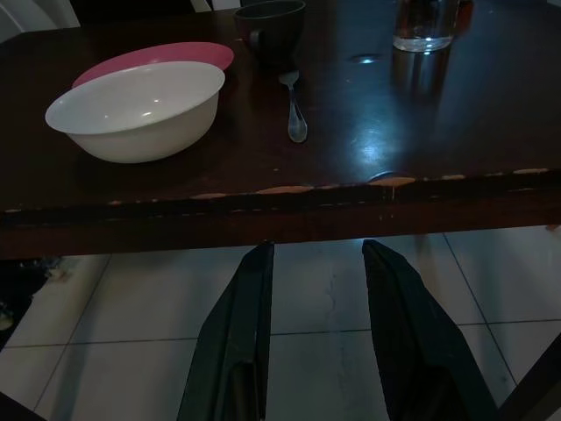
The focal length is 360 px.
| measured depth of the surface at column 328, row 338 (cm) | 94.6 |
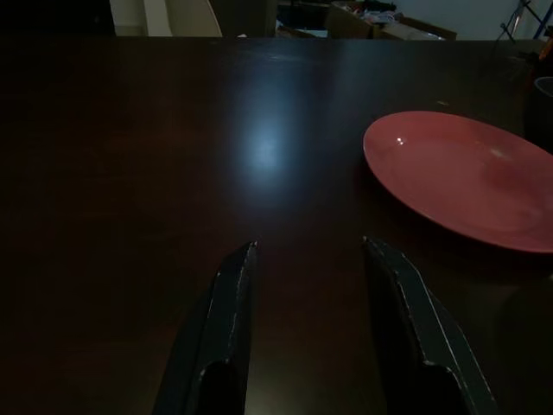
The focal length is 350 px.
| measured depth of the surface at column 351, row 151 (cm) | 36.0 |
